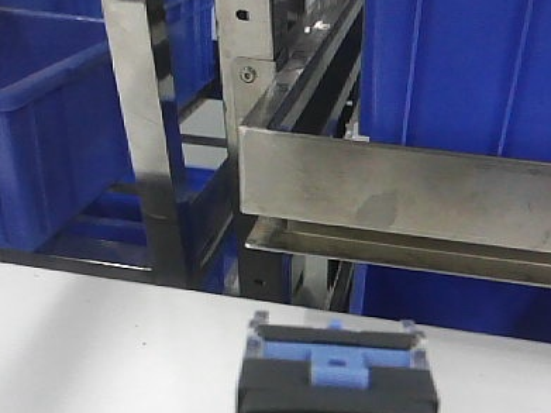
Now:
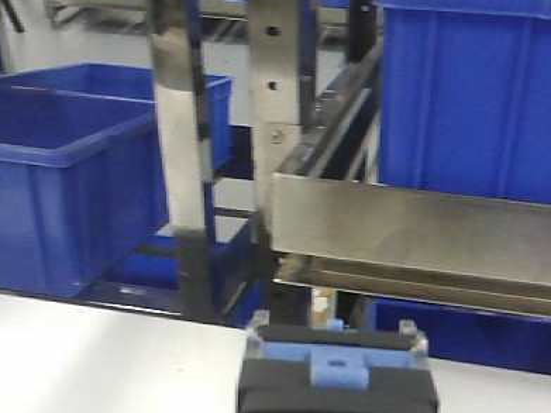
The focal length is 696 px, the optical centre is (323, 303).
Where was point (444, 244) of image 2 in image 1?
[435, 207]
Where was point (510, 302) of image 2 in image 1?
[508, 269]
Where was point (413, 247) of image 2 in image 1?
[400, 210]
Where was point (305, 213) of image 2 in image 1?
[277, 172]
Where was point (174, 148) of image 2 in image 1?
[130, 90]
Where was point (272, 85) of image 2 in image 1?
[241, 14]
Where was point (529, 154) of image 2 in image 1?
[533, 104]
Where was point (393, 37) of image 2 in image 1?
out of view
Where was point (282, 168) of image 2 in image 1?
[251, 116]
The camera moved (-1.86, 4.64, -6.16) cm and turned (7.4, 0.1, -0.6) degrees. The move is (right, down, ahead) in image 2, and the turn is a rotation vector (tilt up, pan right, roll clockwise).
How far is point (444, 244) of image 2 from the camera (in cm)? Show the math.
Match in image 1: (435, 207)
Lens distortion: small
With the camera's turn undone = (435, 207) rotated by (-7.4, -0.1, 0.6) degrees = (433, 299)
Shift in y = 299 - 244 = 55 px
Pixels from centre = 299 - 303 = -4 px
Depth = (focal length · move down - pixels from centre · move ahead) / shift = (696 · 4.64 - (-4) · (-6.16)) / 55 = (3229.44 - 24.64) / 55 = 3204.8 / 55 = 58.3 cm
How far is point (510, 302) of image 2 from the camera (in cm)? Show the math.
Match in image 1: (508, 269)
Lens distortion: small
With the camera's turn undone = (508, 269) rotated by (-7.4, -0.1, 0.6) degrees = (507, 361)
Shift in y = 361 - 302 = 59 px
Pixels from centre = 361 - 303 = 58 px
Depth = (focal length · move down - pixels from centre · move ahead) / shift = (696 · 4.64 - 58 · (-6.16)) / 59 = (3229.44 - (-357.28)) / 59 = 3586.72 / 59 = 60.8 cm
